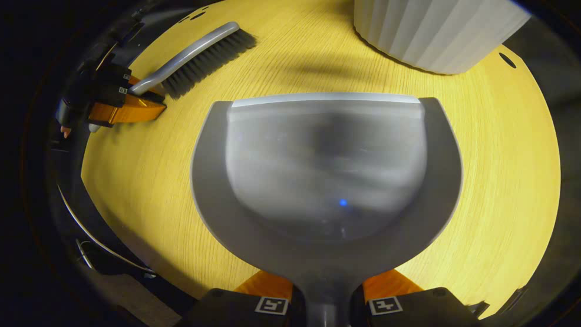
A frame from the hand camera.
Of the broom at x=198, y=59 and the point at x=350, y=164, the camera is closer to the point at x=350, y=164.
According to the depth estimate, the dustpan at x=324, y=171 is 0.15 m from the camera.
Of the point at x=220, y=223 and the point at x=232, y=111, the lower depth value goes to the point at x=220, y=223.
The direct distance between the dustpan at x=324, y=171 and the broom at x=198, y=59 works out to 0.22 m.
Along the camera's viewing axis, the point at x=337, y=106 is 0.15 m out.
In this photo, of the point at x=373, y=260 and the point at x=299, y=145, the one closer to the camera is the point at x=373, y=260.
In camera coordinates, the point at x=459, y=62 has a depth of 0.11 m.
